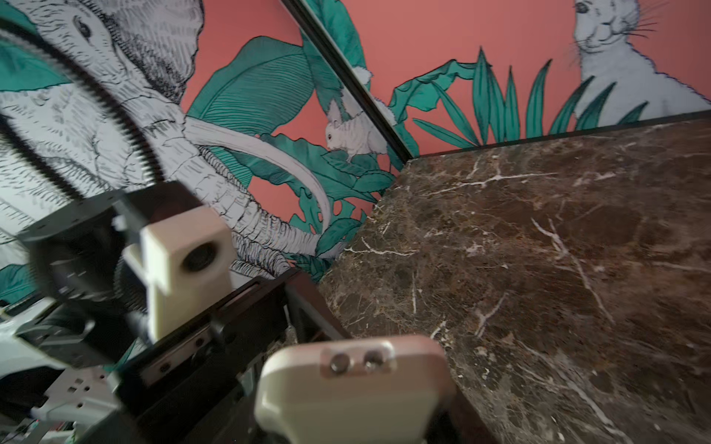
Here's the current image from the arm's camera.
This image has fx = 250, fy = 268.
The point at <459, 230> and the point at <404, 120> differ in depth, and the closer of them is the point at <459, 230>.
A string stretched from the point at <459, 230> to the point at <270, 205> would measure 0.503 meters.
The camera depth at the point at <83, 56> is 0.515 meters.
